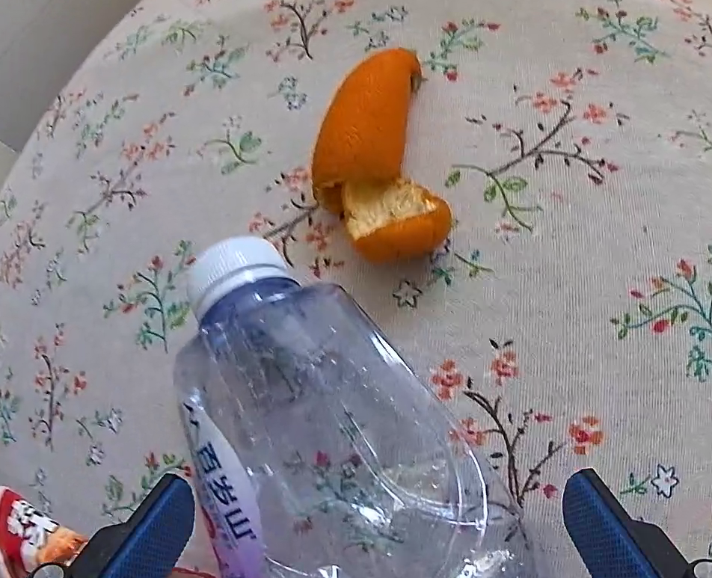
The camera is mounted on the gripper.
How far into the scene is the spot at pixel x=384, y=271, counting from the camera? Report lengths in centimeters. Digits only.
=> 15.4
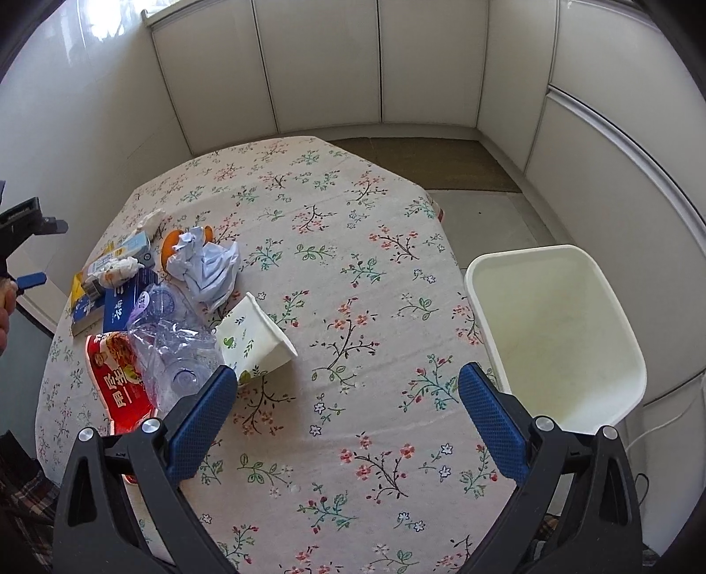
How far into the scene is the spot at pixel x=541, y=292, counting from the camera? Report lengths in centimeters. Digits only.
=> 30.6
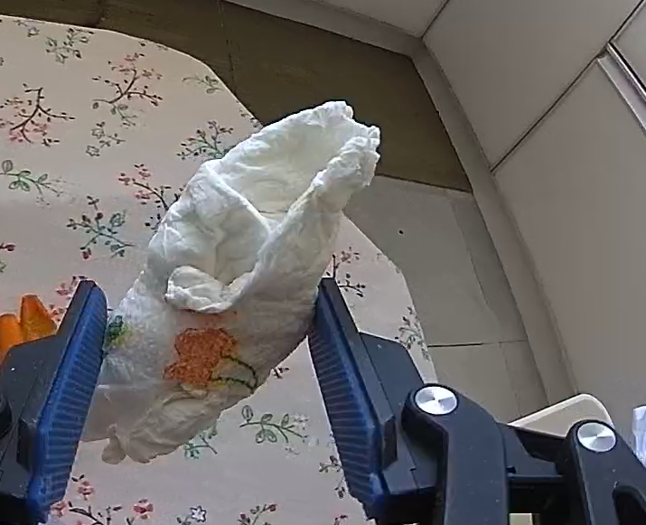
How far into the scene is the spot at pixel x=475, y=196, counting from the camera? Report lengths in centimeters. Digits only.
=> 106.7
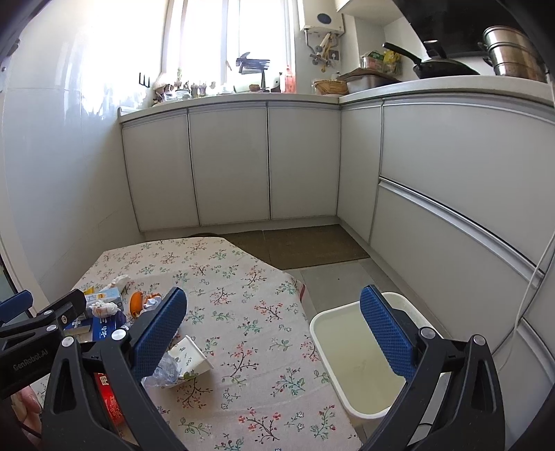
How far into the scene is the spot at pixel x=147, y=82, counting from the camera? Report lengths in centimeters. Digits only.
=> 105.2
